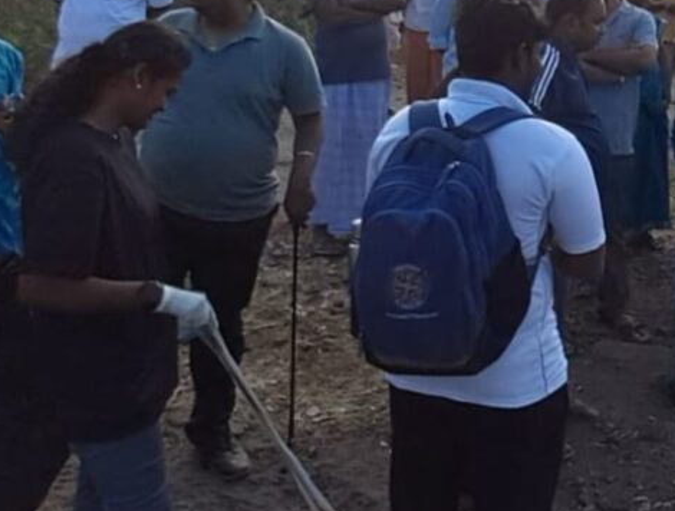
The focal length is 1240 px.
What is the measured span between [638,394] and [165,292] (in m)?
2.87

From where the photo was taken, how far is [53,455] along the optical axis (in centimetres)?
330

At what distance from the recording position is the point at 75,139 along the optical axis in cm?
250

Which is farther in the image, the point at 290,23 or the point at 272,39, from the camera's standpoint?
the point at 290,23

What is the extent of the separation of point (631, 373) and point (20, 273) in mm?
3133

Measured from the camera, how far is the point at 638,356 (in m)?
5.30

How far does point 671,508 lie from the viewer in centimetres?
414

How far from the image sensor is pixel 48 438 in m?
3.24

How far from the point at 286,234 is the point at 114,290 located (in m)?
4.45

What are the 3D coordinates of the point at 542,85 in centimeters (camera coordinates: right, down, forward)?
(73, -60, 441)

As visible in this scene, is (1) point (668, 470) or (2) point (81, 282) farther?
(1) point (668, 470)

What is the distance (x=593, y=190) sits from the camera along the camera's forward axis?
8.25 ft

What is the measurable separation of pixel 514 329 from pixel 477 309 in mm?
137

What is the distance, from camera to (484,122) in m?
2.49

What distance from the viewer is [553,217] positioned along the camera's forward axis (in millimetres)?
2524

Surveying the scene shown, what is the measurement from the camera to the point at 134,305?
8.30 ft

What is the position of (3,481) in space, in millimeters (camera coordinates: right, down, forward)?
(-849, 574, 3177)

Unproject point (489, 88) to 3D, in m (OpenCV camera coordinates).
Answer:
(0.31, -0.35, 2.56)

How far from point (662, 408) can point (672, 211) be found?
3.27 meters

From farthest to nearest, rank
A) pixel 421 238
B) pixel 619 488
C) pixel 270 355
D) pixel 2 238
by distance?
pixel 270 355 → pixel 619 488 → pixel 2 238 → pixel 421 238

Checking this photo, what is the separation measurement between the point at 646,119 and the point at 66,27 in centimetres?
301

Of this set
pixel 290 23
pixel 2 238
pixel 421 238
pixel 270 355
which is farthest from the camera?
pixel 290 23

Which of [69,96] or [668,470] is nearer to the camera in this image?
[69,96]
